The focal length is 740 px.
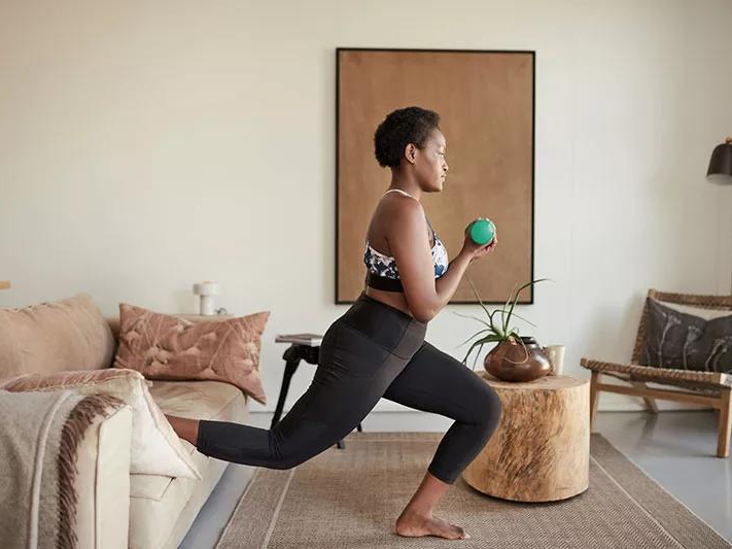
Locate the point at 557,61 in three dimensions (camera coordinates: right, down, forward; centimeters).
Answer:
(120, -133, 463)

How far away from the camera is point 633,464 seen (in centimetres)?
347

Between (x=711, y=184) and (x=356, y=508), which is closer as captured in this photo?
(x=356, y=508)

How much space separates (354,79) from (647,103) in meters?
1.85

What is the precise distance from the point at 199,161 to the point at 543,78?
219 cm

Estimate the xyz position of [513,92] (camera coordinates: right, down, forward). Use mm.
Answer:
(912, -1129, 4596)

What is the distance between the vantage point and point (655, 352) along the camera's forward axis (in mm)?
4309

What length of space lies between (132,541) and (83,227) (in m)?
2.96

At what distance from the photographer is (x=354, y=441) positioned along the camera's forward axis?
3.89 metres

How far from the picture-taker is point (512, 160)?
4600 millimetres

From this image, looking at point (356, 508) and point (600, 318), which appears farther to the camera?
point (600, 318)

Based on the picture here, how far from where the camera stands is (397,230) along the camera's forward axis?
2.16 m

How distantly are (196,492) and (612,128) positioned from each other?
3434 millimetres

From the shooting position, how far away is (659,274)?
4.70m

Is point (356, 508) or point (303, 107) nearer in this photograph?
point (356, 508)

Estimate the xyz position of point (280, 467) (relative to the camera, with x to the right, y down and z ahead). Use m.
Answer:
(-0.25, 0.56, 2.16)

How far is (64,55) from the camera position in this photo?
177 inches

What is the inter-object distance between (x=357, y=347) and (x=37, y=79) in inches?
132

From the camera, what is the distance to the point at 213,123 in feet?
15.0

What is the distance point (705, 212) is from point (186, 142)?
3.28 m

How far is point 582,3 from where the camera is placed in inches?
182
